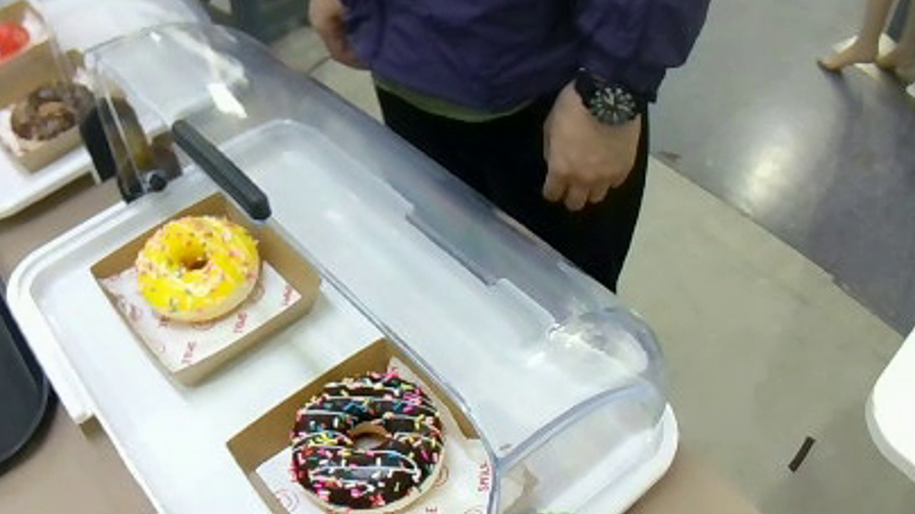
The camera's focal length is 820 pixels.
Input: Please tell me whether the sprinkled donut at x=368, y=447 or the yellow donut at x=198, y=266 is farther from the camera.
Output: I'd go with the yellow donut.
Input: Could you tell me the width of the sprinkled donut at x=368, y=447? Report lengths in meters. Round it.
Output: About 0.09 m across.
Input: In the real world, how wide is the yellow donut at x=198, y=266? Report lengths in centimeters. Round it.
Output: I'd put it at 9 cm.
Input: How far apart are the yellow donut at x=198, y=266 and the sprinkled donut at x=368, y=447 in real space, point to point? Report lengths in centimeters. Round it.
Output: Best guess: 22 cm.
